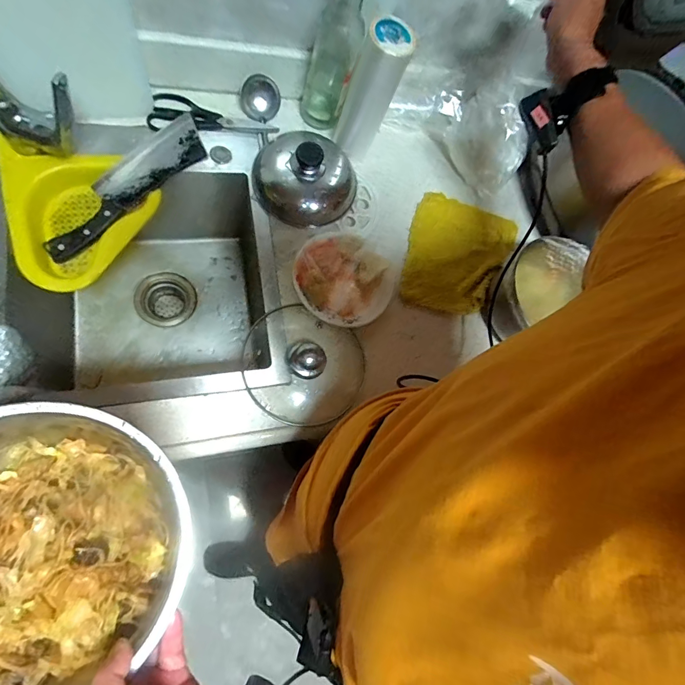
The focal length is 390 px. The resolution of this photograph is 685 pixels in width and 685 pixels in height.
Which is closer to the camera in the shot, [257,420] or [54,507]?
[54,507]

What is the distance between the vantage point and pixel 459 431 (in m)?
0.256

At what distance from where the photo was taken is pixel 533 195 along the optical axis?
79.4cm

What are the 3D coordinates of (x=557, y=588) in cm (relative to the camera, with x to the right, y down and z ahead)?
(8.8, 10.1, 16.0)

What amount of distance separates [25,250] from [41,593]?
17.77 inches

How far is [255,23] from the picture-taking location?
2.126 ft

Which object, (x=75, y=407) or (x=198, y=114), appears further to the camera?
(x=198, y=114)

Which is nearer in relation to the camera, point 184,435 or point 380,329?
point 184,435

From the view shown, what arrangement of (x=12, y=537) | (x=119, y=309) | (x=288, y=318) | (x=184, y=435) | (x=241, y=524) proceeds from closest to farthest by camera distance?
(x=12, y=537), (x=184, y=435), (x=288, y=318), (x=119, y=309), (x=241, y=524)

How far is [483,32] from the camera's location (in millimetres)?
677

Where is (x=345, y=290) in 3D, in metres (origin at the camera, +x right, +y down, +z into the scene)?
(0.004, -0.081, 0.617)

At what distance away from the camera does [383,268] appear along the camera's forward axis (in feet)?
2.077

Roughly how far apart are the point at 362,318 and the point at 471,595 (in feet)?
1.523

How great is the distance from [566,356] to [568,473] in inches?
3.33

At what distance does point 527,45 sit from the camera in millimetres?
655

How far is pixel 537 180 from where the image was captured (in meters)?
0.773

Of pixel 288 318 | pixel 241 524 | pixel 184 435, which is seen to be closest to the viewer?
pixel 184 435

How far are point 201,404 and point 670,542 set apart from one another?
1.645 ft

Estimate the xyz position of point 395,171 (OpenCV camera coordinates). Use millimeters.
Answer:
(101, -326, 743)

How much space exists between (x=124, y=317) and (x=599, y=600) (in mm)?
806

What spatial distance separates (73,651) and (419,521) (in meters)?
0.290

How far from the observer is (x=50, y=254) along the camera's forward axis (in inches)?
22.44

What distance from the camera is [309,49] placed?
25.17 inches
